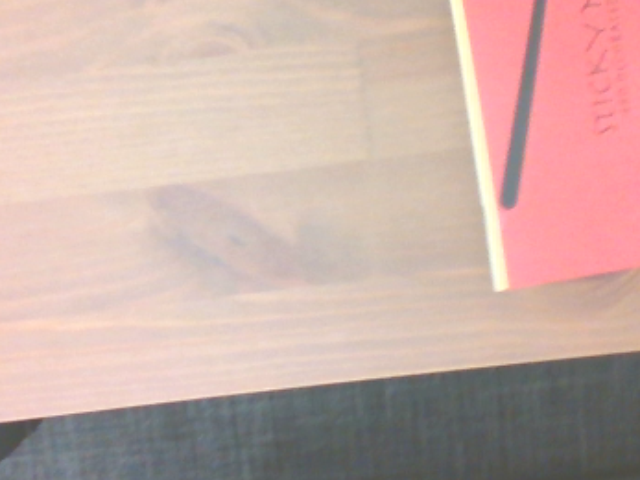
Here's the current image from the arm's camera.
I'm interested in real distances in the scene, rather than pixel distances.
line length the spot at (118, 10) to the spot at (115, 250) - 9.0 cm
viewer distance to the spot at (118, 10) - 39.8 cm
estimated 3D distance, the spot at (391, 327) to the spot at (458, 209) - 5.2 cm
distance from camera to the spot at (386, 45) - 39.8 cm
